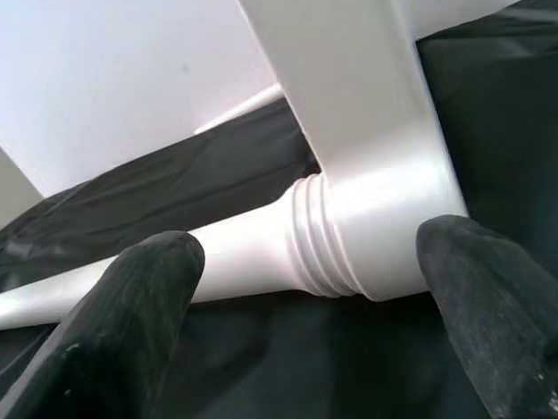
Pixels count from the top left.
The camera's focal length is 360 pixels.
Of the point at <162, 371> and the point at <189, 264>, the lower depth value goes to the point at <162, 371>.
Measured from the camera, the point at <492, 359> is 6.7 cm away.
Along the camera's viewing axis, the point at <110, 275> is 7.0 cm out.
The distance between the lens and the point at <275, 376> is 14.7 cm.
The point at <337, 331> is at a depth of 14.7 cm.
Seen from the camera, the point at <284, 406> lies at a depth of 13.7 cm.
